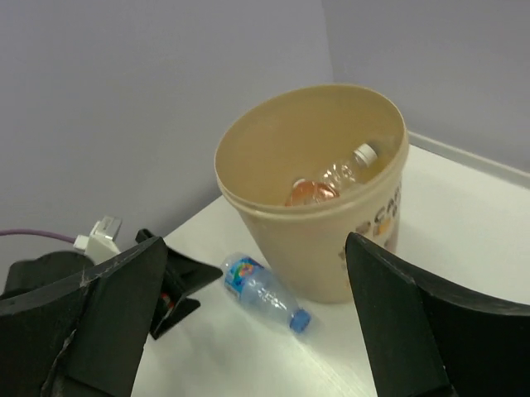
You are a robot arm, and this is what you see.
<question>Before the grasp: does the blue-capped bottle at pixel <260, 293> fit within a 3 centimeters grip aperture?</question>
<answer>no</answer>
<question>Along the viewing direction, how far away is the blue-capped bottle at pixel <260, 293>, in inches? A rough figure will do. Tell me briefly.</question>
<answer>In camera coordinates, the blue-capped bottle at pixel <260, 293> has a depth of 19 inches.</answer>
